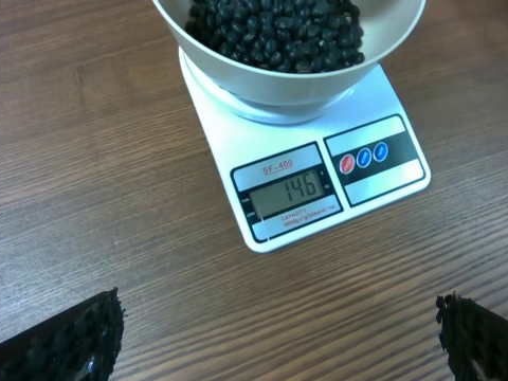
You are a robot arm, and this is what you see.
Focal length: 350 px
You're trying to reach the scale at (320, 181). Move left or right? Right
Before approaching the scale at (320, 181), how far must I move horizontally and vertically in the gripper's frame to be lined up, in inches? Right 0.9 inches / down 1.2 inches
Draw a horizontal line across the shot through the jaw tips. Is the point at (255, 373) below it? Yes
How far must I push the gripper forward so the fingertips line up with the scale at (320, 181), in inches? 6.2 inches
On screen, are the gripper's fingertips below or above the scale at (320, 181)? Below
